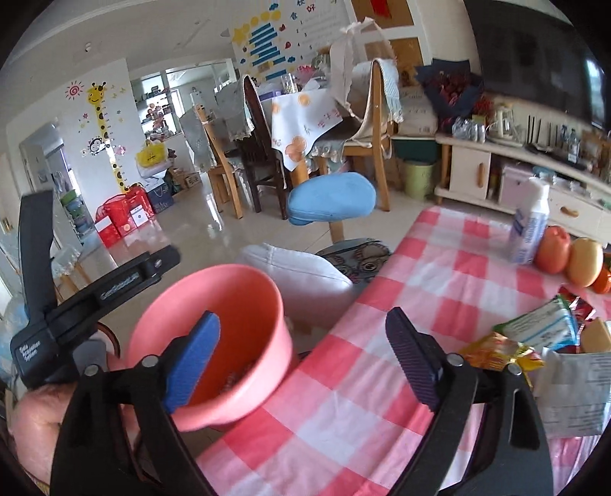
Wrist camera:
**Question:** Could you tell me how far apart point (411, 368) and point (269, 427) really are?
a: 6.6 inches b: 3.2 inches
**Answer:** a

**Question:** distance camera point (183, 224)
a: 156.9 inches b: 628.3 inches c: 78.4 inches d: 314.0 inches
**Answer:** c

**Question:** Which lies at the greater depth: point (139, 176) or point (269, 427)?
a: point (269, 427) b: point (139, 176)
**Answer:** b

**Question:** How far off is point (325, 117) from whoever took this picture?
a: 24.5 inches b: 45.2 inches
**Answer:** b

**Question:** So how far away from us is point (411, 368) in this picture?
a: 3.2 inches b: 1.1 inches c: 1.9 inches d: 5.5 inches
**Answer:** a

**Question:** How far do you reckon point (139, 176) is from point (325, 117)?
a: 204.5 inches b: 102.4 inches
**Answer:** b

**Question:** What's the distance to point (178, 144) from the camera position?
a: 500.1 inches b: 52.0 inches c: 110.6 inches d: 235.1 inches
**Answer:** c

